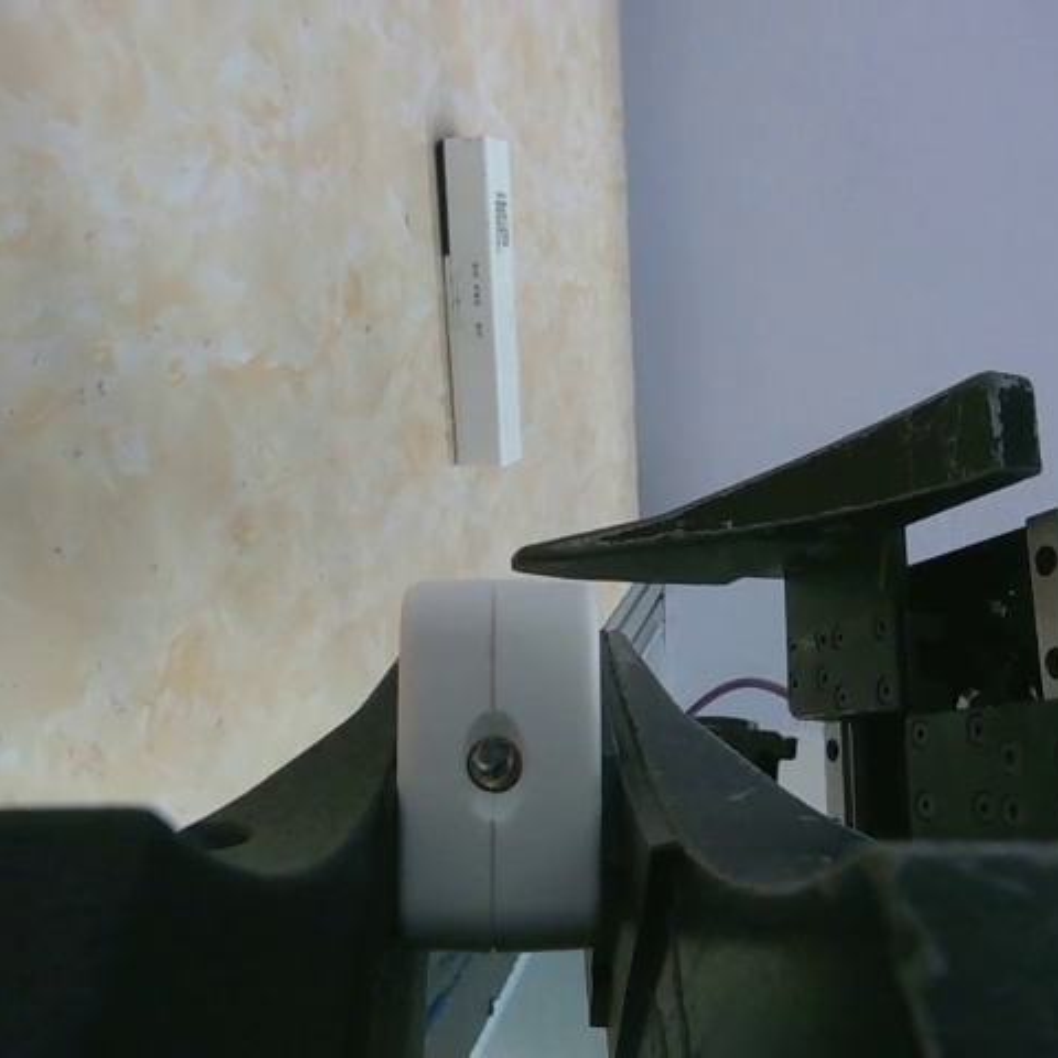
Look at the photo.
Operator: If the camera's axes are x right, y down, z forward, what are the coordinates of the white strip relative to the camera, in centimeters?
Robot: (-1.8, -10.7, 44.2)
